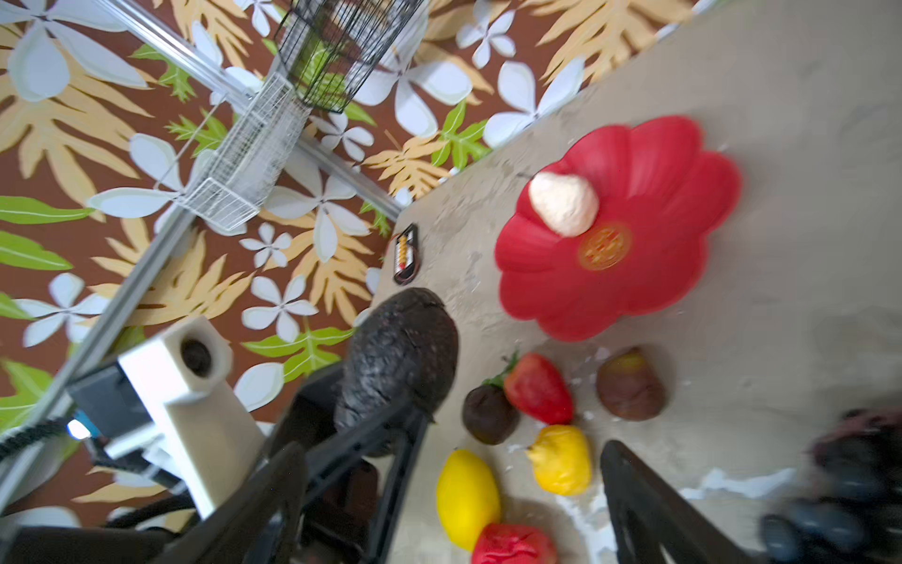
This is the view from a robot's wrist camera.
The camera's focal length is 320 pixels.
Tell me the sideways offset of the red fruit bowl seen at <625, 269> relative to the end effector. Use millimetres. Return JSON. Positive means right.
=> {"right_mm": 193}
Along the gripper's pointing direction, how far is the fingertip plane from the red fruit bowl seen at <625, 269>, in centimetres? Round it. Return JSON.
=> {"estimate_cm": 25}
